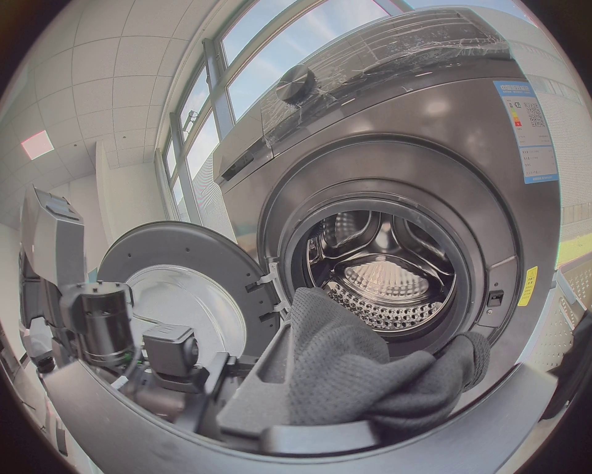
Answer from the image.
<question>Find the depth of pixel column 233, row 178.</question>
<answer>Pixel column 233, row 178 sits about 32.1 cm away.</answer>
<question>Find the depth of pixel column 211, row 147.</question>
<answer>Pixel column 211, row 147 sits about 152.2 cm away.</answer>
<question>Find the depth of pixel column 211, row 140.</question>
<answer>Pixel column 211, row 140 sits about 149.6 cm away.</answer>
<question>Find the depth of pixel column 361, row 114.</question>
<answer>Pixel column 361, row 114 sits about 14.5 cm away.</answer>
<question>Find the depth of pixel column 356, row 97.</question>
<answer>Pixel column 356, row 97 sits about 13.8 cm away.</answer>
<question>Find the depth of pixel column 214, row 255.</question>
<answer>Pixel column 214, row 255 sits about 28.4 cm away.</answer>
